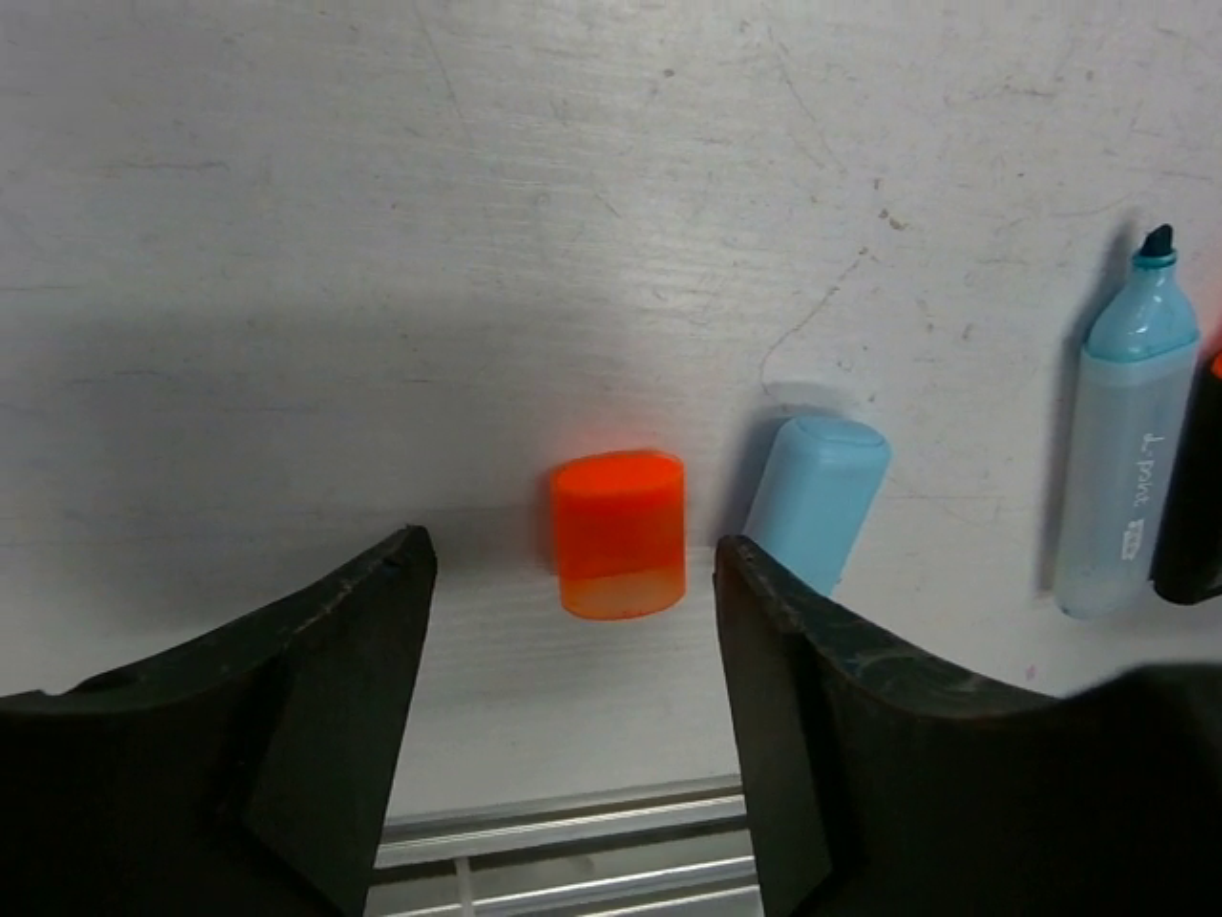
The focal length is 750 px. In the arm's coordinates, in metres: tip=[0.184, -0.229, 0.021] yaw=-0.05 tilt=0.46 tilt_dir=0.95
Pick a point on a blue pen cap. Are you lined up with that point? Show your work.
Blue pen cap: at (825, 469)
Going straight down, the gripper lands at: (569, 549)
Gap right in the picture: about 0.048 m
Gap up in the picture: about 0.016 m
Picture right, in the arm's axes = (cos(yaw), sin(yaw)) = (cos(-0.05), sin(-0.05)) = (0.999, -0.050)
Picture up, in the arm's axes = (-sin(yaw), cos(yaw)) = (0.050, 0.999)
Move = gap right * picture right + gap up * picture up = 0.048 * (0.999, -0.050) + 0.016 * (0.050, 0.999) = (0.049, 0.014) m
Target = tip + move = (0.184, -0.229) + (0.049, 0.014) = (0.233, -0.215) m
Distance to move = sqrt(0.049^2 + 0.014^2) = 0.051 m
Lined up (within 0.02 m)? 0.051 >= 0.02, so no
